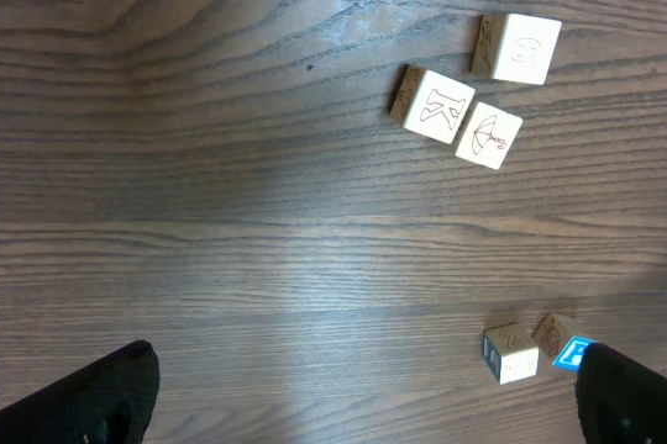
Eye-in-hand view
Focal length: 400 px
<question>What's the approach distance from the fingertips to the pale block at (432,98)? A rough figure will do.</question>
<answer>~0.13m</answer>
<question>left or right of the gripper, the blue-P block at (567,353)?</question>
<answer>Right</answer>
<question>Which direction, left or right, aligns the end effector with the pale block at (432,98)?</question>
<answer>Right</answer>
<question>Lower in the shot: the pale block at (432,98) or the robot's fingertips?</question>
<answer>The robot's fingertips</answer>
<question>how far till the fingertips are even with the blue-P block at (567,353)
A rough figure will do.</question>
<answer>~0.16m</answer>
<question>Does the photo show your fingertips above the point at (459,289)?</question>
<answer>No</answer>
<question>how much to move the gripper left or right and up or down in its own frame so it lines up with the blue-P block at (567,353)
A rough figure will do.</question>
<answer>Right: 0.16m; down: 0.15m</answer>
